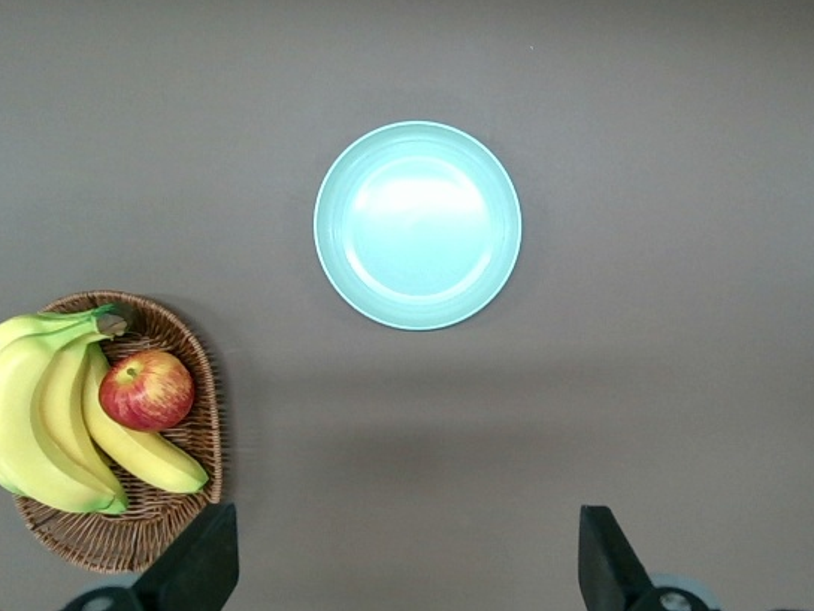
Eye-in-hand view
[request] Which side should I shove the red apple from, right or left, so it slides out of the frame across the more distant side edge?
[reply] left
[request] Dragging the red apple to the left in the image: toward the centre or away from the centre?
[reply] away from the centre
